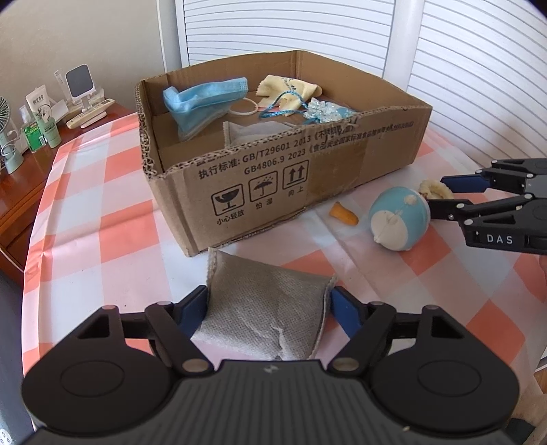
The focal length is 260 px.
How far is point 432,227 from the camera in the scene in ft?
0.649

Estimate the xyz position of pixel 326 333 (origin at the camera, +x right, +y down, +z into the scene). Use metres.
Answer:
(0.034, 0.062, 0.143)

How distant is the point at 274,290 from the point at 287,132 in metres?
0.091

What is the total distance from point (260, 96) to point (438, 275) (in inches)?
12.50

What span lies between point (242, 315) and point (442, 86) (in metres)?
0.465

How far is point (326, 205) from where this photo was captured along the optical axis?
0.689 feet

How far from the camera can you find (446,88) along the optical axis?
1.022 ft

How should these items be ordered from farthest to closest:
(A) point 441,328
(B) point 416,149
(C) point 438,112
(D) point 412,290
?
(C) point 438,112, (B) point 416,149, (D) point 412,290, (A) point 441,328

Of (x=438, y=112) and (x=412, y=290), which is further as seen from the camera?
(x=438, y=112)

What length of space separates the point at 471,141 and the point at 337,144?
1.215 feet

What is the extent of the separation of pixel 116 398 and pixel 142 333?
0.144 feet

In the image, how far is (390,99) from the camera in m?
0.233

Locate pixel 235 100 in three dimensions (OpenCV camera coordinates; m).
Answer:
(-0.040, -0.146, 0.260)

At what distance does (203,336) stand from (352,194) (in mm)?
169

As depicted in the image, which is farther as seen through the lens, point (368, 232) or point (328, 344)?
point (368, 232)

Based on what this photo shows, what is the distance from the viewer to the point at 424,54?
0.298 meters

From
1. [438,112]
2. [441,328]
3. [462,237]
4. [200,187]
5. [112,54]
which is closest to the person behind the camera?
[441,328]

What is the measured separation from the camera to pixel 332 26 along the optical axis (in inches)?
15.73

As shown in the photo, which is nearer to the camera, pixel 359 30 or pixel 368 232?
pixel 368 232

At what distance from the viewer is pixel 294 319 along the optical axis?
0.439ft

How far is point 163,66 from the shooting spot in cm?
75.4

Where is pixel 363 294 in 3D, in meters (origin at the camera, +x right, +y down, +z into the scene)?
(0.063, 0.043, 0.160)

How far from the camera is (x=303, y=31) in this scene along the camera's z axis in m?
0.449
